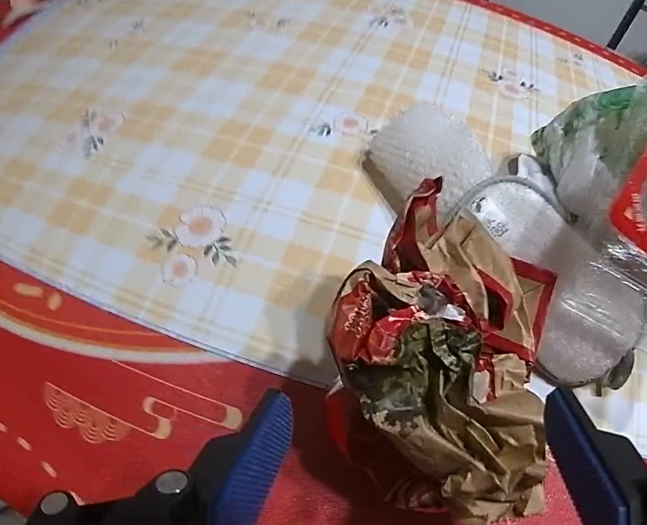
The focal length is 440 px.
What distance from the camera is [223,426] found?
249mm

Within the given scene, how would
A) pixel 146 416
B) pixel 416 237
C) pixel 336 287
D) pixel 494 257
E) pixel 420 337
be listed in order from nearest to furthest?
1. pixel 420 337
2. pixel 416 237
3. pixel 494 257
4. pixel 146 416
5. pixel 336 287

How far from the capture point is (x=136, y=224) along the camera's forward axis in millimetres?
320

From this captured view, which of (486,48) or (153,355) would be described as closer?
(153,355)

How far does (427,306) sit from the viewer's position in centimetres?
18.5

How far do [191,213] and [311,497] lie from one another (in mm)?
219

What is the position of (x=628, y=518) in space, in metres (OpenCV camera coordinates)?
(0.051, 0.046, 0.054)

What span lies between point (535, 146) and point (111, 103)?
41.1 centimetres

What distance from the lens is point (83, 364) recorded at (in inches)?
10.34

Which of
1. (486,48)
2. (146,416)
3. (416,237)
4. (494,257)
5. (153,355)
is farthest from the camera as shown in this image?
(486,48)

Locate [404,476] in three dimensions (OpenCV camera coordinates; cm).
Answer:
(3.8, 11.0, 20.3)

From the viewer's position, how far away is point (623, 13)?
3.580ft

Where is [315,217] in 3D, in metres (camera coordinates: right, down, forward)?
(-0.006, -0.034, 0.330)

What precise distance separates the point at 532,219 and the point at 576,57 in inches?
17.53

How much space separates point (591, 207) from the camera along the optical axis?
0.26 meters

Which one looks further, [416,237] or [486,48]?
[486,48]

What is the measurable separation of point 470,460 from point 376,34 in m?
0.48

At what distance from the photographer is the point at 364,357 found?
157mm

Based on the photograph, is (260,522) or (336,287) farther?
(336,287)

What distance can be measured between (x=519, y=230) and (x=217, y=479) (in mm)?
244

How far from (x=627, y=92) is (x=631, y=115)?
0.04 m

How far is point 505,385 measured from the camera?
0.595 ft

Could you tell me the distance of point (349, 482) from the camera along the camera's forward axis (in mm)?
233
